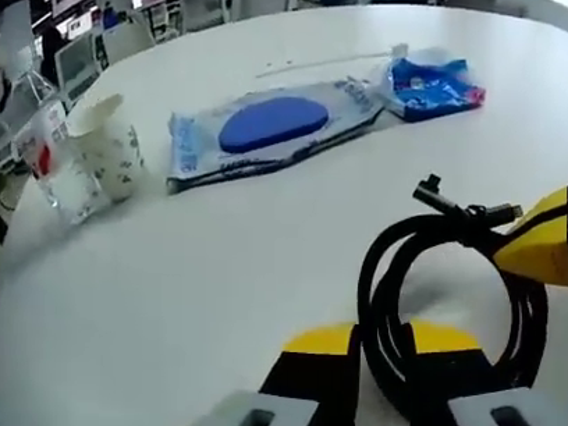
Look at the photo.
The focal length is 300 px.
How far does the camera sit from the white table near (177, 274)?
7.7 in
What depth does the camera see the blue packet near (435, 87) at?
11.4 in
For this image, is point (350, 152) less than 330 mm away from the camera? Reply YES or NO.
YES
